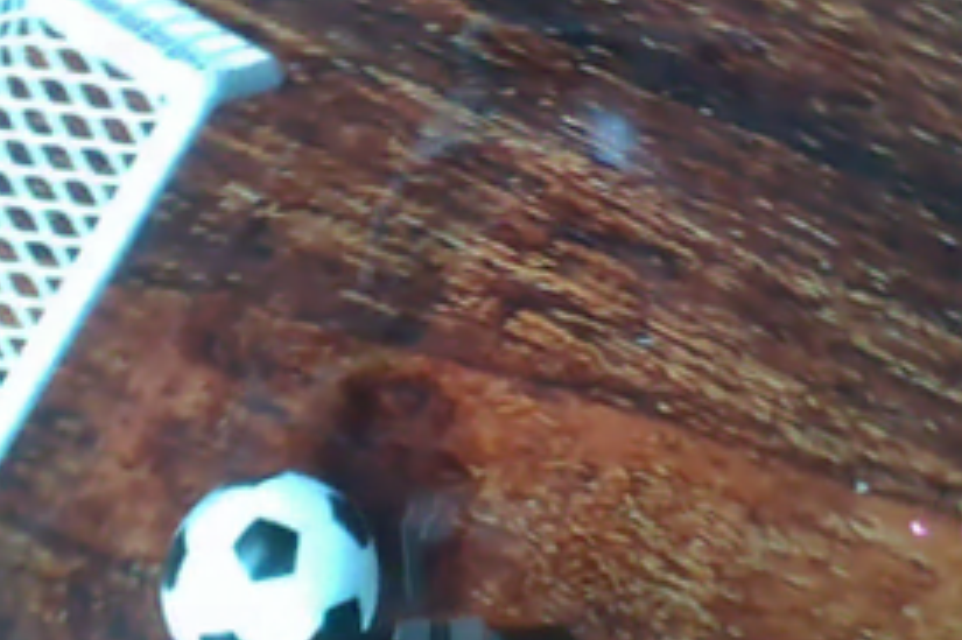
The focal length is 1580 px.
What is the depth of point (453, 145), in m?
0.274
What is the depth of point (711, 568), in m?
0.279
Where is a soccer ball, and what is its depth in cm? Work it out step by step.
Location: (274, 561)
Endpoints: (163, 605), (369, 537)
Apparent size = √((369 - 163)² + (605 - 537)²) = 217 px
Real size ≈ 3.4 cm
Depth = focal length · real size / apparent size = 1580 · 3.4 / 217 = 24.8 cm
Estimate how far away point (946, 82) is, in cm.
27.0
